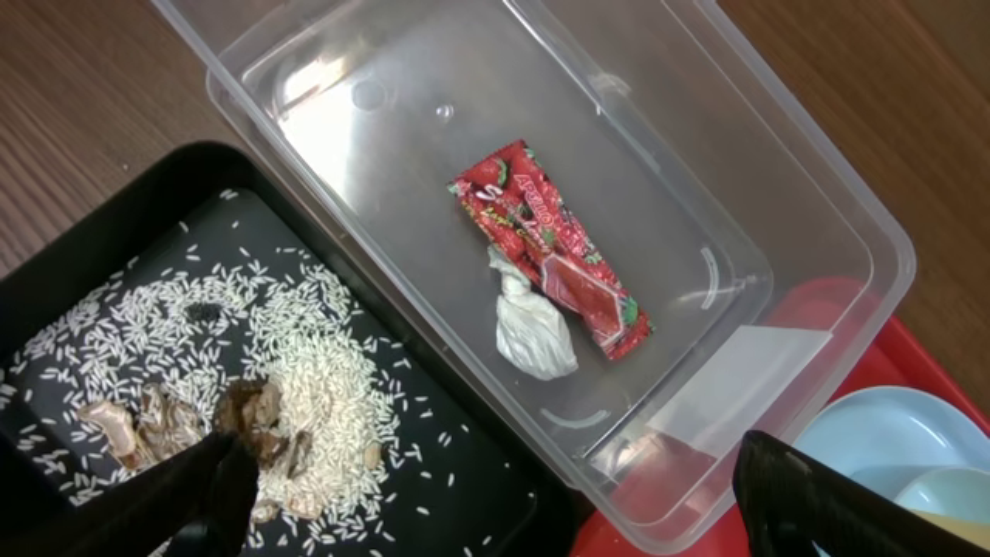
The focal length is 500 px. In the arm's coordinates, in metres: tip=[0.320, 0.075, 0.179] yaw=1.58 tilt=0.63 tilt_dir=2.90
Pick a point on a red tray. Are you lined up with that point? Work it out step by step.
Red tray: at (894, 362)
Going straight down, the gripper lands at: (433, 390)
Gap right in the picture ≈ 0.303 m
Gap up in the picture ≈ 0.016 m
Picture right, in the arm's axes = (cos(yaw), sin(yaw)) = (cos(1.58), sin(1.58)) = (-0.009, 1.000)
Picture up, in the arm's axes = (-sin(yaw), cos(yaw)) = (-1.000, -0.009)
Move = gap right × picture right + gap up × picture up = 0.303 × (-0.009, 1.000) + 0.016 × (-1.000, -0.009) = (-0.019, 0.303) m
New position = tip + move = (0.320, 0.075) + (-0.019, 0.303) = (0.301, 0.378) m
Length of the move = √((-0.019)² + 0.303²) = 0.304 m
Lined up (within 0.02 m)? 0.304 ≥ 0.02, so no
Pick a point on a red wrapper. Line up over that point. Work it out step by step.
Red wrapper: at (506, 192)
Going straight down, the gripper lands at: (433, 390)
Gap right in the picture ≈ 0.036 m
Gap up in the picture ≈ 0.109 m
Picture right, in the arm's axes = (cos(yaw), sin(yaw)) = (cos(1.58), sin(1.58)) = (-0.009, 1.000)
Picture up, in the arm's axes = (-sin(yaw), cos(yaw)) = (-1.000, -0.009)
Move = gap right × picture right + gap up × picture up = 0.036 × (-0.009, 1.000) + 0.109 × (-1.000, -0.009) = (-0.109, 0.035) m
New position = tip + move = (0.320, 0.075) + (-0.109, 0.035) = (0.211, 0.110) m
Length of the move = √((-0.109)² + 0.035²) = 0.114 m
Lined up before moving (within 0.02 m)? 0.114 ≥ 0.02, so no
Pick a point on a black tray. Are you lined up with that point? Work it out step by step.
Black tray: at (129, 229)
Going straight down, the gripper lands at: (433, 390)
Gap right in the picture ≈ -0.153 m
Gap up in the picture ≈ 0.078 m
Picture right, in the arm's axes = (cos(yaw), sin(yaw)) = (cos(1.58), sin(1.58)) = (-0.009, 1.000)
Picture up, in the arm's axes = (-sin(yaw), cos(yaw)) = (-1.000, -0.009)
Move = gap right × picture right + gap up × picture up = -0.153 × (-0.009, 1.000) + 0.078 × (-1.000, -0.009) = (-0.077, -0.154) m
New position = tip + move = (0.320, 0.075) + (-0.077, -0.154) = (0.243, -0.079) m
Length of the move = √((-0.077)² + (-0.154)²) = 0.172 m
Lined up (within 0.02 m)? 0.172 ≥ 0.02, so no
